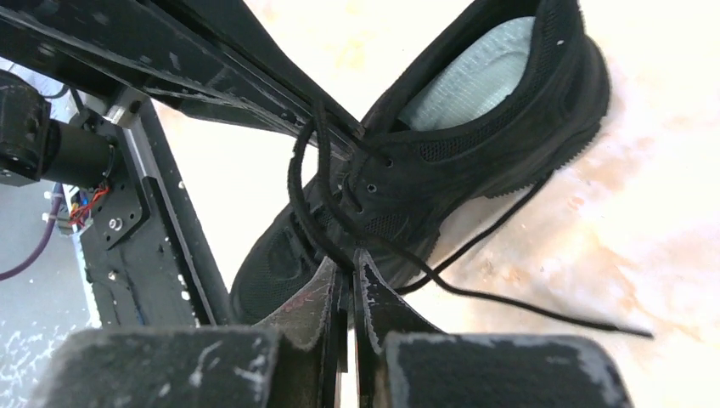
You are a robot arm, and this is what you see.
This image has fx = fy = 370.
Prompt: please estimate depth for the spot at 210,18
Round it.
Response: 10 cm.

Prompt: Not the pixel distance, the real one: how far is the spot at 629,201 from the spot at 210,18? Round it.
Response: 24 cm.

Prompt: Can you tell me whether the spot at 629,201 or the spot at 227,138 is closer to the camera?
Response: The spot at 629,201.

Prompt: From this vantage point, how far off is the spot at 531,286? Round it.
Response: 23 cm.

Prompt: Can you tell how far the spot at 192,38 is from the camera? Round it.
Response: 10 cm.

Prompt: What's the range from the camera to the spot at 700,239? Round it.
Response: 20 cm.

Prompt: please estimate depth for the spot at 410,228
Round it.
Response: 20 cm.

